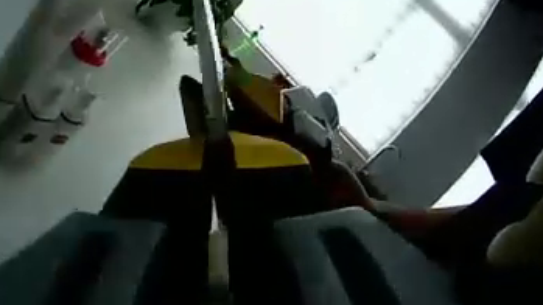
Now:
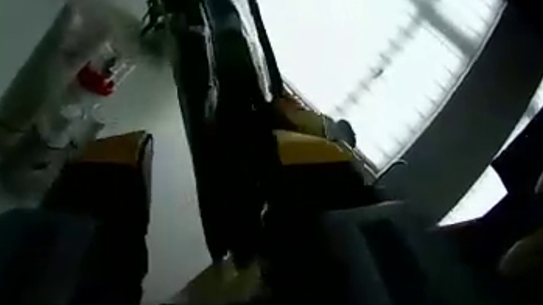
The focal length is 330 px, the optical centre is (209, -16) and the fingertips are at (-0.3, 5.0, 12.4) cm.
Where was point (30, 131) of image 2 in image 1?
[20, 102]
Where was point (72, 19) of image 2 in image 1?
out of view
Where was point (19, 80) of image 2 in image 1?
[10, 51]
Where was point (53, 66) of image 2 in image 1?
[44, 37]
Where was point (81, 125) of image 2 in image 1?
[73, 96]
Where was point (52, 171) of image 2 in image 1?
[40, 144]
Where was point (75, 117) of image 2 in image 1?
[67, 88]
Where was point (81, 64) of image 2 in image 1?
[73, 35]
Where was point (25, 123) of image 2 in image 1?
[16, 95]
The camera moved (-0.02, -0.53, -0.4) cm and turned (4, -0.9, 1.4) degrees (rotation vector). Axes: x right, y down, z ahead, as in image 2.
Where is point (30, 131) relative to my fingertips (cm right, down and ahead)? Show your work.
Match in image 1: (20, 102)
Lens distortion: too large to triangulate
Depth by eye ≈ 22.9 cm
Right of the camera ≈ -15.2 cm
Down from the camera ≈ 12.4 cm
From the fingertips = (right, down, depth) - fingertips = (-15.2, 12.4, 22.9) - (-0.3, 5.0, 12.4) = (-14.9, 7.4, 10.5) cm
Between the fingers? no
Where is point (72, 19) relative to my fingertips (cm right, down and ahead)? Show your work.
Match in image 1: out of view, so can't triangulate
Depth by eye ≈ 25.5 cm
Right of the camera ≈ -11.3 cm
Down from the camera ≈ 2.9 cm
From the fingertips = (right, down, depth) - fingertips = (-11.3, 2.9, 25.5) - (-0.3, 5.0, 12.4) = (-11.0, -2.1, 13.1) cm
Between the fingers? no
